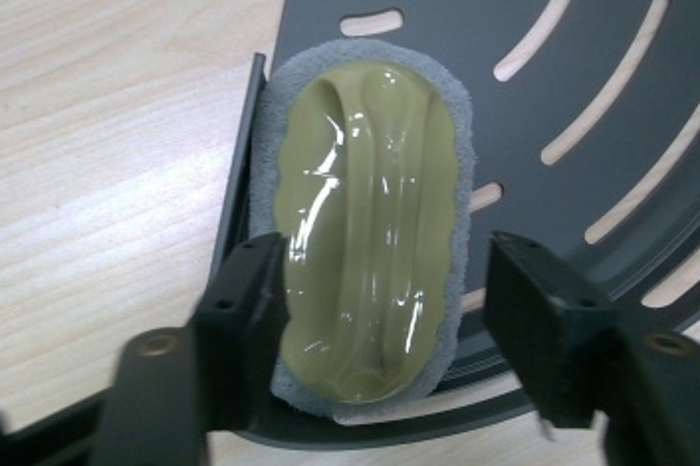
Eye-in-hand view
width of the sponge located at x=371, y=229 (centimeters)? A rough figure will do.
About 8 centimeters

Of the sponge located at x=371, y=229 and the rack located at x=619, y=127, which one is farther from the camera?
The rack

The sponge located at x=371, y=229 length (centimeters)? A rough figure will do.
About 14 centimeters

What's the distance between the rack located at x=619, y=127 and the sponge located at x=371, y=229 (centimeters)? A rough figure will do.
About 13 centimeters

